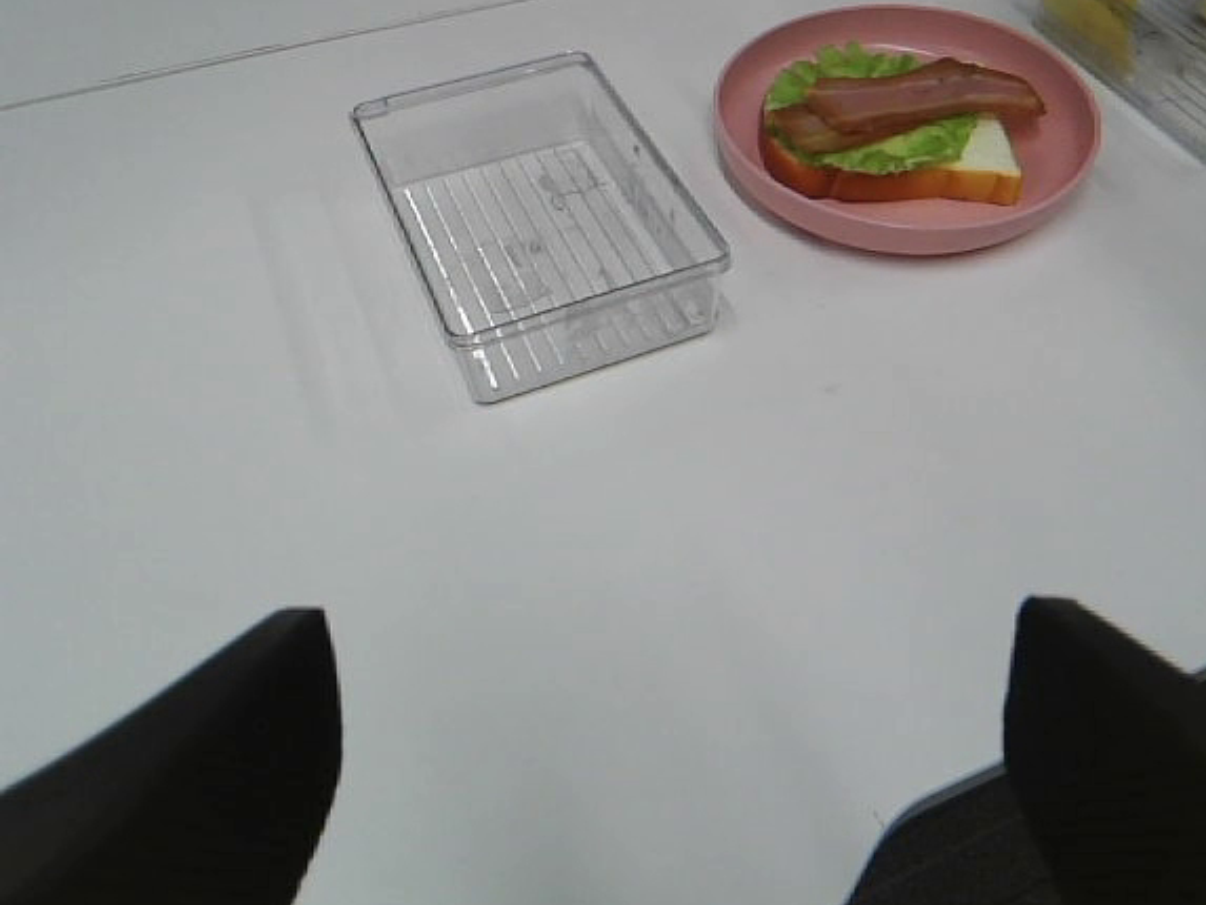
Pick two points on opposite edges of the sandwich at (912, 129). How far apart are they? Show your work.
Actual span ~ 13.2 cm
Endpoints: (765, 111), (1009, 142)
Apparent span = sqrt((1009 - 765)**2 + (142 - 111)**2) = 246 px
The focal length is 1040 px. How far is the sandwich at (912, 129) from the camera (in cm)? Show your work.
Distance from the camera = focal length * actual span / apparent span = 1040 * 13.2 / 246 = 55.8 cm
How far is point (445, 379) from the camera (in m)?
0.482
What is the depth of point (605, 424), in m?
0.464
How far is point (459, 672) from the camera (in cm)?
38.6
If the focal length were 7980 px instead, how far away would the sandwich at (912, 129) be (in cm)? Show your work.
Distance from the camera = focal length * actual span / apparent span = 7980 * 13.2 / 246 = 428.2 cm
